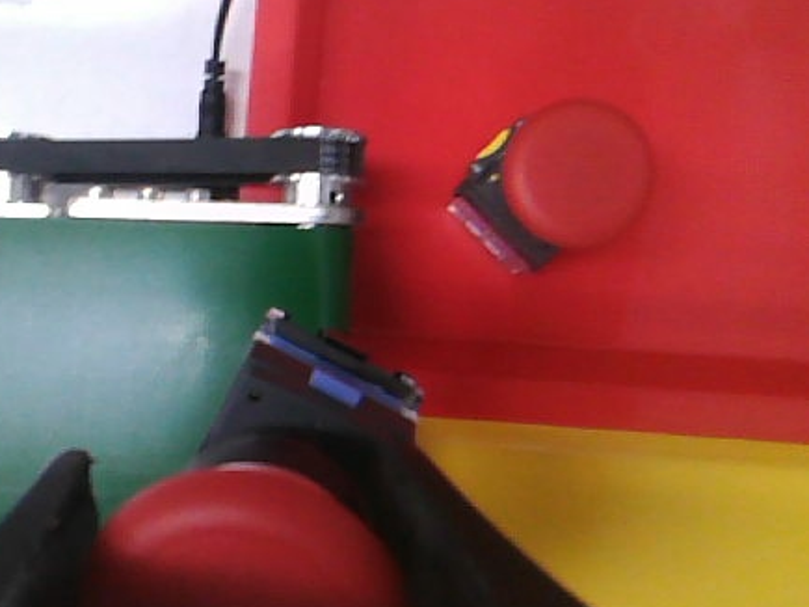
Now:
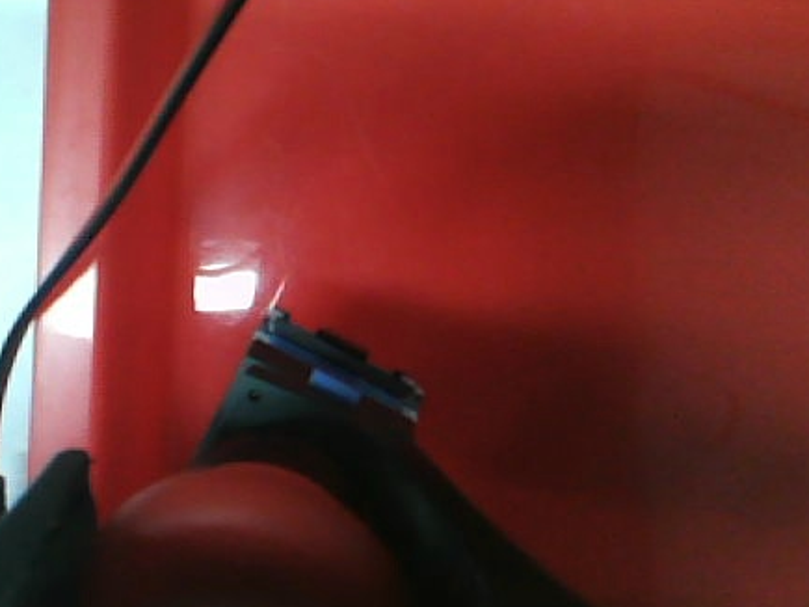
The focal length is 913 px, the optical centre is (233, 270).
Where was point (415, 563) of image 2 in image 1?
on the gripper
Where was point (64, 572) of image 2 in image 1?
on the gripper
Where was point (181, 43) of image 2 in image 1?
out of view
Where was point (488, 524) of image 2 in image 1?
on the gripper
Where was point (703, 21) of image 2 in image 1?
out of view
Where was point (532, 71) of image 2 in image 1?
out of view
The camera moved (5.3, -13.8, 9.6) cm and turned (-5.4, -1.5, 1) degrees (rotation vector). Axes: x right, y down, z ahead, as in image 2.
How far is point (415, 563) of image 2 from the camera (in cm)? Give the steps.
Same point in image 1: it moves with the camera, so can't triangulate
Depth by eye ≈ 9.6 cm
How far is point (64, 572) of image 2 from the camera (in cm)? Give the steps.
Same point in image 1: it moves with the camera, so can't triangulate
Depth by eye ≈ 9.3 cm
